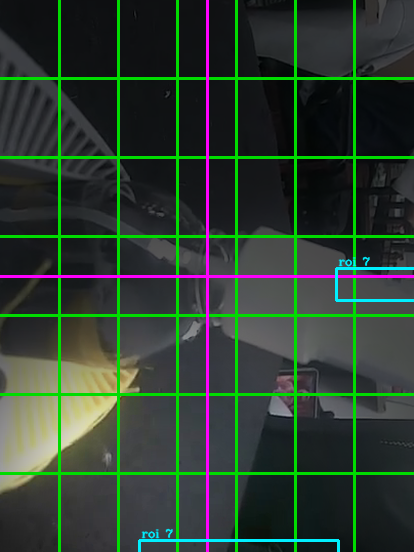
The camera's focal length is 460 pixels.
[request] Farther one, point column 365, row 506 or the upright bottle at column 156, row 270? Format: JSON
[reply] {"result": "point column 365, row 506"}
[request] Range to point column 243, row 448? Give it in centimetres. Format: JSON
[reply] {"result_cm": 43.4}
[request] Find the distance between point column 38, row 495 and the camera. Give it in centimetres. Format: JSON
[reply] {"result_cm": 21.0}
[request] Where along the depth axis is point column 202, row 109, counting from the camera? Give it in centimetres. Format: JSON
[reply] {"result_cm": 32.5}
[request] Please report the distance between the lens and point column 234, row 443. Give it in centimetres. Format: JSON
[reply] {"result_cm": 41.5}
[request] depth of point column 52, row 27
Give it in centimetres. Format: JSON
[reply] {"result_cm": 19.8}
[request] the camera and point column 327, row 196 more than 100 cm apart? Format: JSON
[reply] {"result": true}
